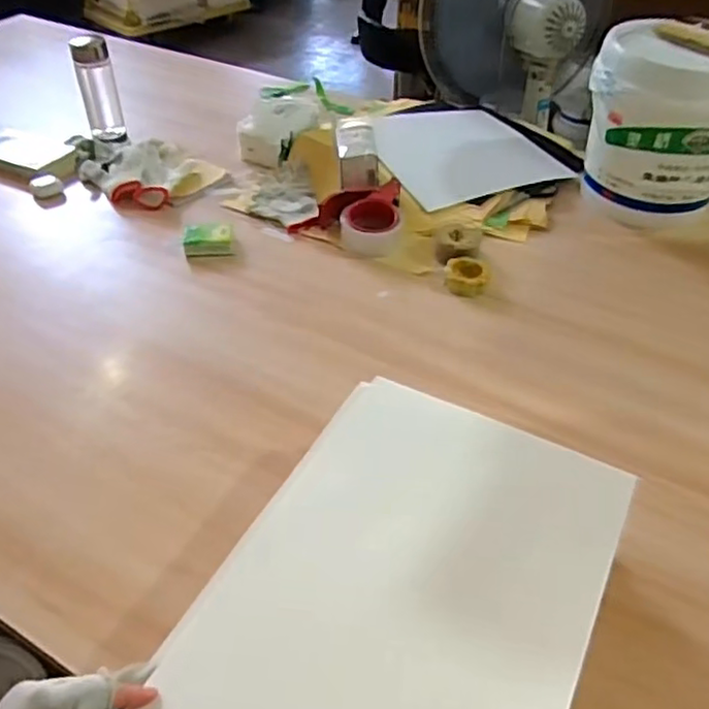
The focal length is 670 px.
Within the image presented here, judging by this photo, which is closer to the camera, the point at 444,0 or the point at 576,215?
the point at 576,215

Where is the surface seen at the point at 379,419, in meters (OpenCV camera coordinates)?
(0.023, 0.061, 0.623)

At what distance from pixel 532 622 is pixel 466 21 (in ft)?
4.06

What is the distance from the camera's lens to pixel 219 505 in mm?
706

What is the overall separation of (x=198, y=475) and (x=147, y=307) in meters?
0.28

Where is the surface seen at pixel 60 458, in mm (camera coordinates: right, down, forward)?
(-328, 116, 744)

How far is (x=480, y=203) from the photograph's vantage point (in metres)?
1.10

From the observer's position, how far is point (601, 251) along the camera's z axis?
1.05m

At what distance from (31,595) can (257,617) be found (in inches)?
10.36

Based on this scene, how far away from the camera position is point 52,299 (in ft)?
2.99

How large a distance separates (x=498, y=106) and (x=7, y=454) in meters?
1.15

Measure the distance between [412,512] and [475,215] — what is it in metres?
0.65

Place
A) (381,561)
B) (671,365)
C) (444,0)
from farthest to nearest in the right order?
(444,0)
(671,365)
(381,561)

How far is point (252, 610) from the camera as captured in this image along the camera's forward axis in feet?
1.65

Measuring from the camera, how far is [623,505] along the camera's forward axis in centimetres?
55.6

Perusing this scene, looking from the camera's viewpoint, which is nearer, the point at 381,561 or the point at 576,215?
the point at 381,561

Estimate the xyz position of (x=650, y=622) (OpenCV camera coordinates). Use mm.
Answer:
(266, 241, 599)

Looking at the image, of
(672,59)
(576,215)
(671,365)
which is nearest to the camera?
(671,365)

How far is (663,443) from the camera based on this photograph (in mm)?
782

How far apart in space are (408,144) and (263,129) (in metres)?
0.28

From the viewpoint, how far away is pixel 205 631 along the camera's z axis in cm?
48.9

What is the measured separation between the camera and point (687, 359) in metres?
0.89

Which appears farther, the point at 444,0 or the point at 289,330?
the point at 444,0
